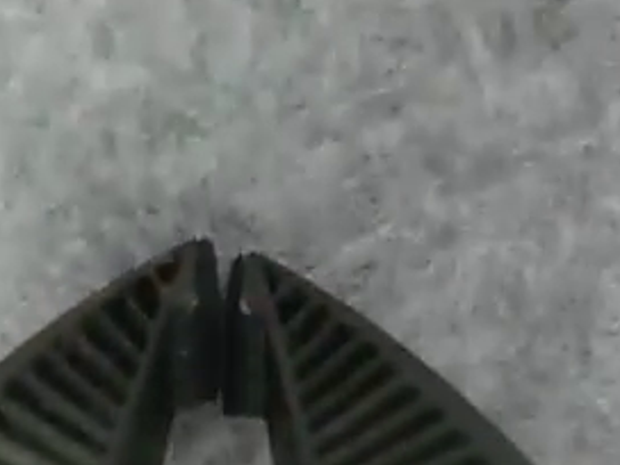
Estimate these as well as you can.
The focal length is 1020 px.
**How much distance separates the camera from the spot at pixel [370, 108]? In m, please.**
roughly 0.13 meters

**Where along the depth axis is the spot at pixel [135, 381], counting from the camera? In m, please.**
roughly 0.11 meters

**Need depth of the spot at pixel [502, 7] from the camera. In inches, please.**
roughly 5 inches

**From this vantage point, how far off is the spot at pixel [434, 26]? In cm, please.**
roughly 14 centimeters

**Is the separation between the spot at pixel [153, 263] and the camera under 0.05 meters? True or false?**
false

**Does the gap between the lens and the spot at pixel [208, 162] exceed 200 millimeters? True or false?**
false

